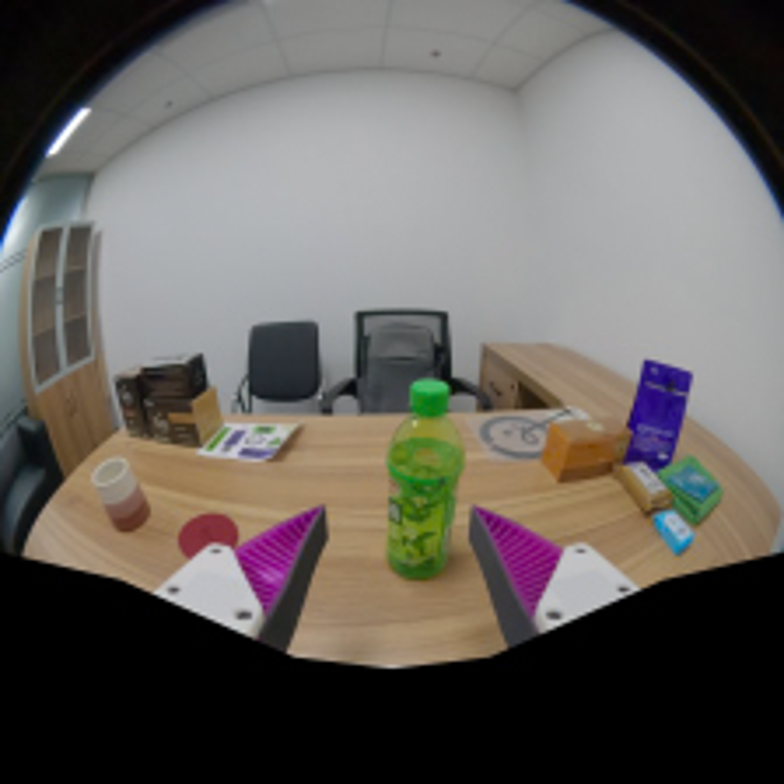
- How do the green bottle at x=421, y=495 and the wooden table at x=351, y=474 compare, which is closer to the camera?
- Closer: the green bottle
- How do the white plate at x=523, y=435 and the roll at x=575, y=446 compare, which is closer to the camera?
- Closer: the roll
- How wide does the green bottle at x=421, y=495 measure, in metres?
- Looks like 0.053 m.
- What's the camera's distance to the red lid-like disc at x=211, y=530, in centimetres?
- Around 30.2 cm.
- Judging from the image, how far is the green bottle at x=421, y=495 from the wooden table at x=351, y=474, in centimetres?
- Close to 24.3 cm.
